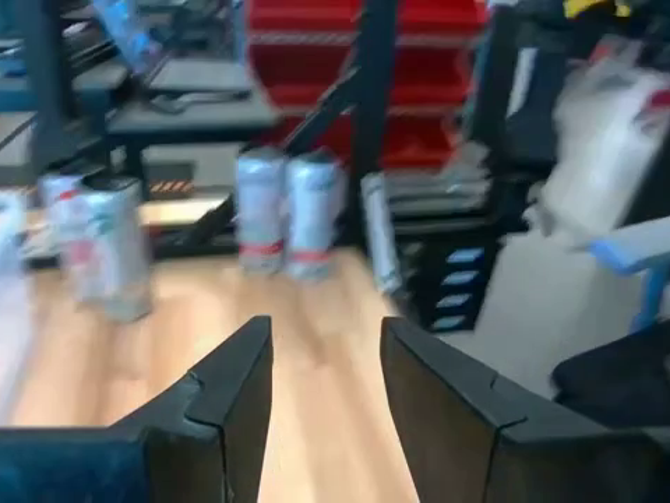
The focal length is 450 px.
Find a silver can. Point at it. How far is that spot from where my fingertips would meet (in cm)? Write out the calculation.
Where the fingertips would meet: pixel (329, 334), depth ≈ 11.0 cm
Silver can: pixel (313, 169), depth ≈ 49.0 cm
Ahead = object depth - fingertip depth = 49.0 - 11.0 = 38.0 cm
Right of the fingertips ≈ 1.8 cm
Down from the fingertips ≈ -11.2 cm
Straight-line distance = sqrt(ahead^2 + right^2 + down^2) = sqrt(38.0^2 + 1.8^2 + (-11.2)^2) = 39.7 cm
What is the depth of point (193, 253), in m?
0.605
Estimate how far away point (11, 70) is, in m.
0.925
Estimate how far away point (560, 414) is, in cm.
6.2
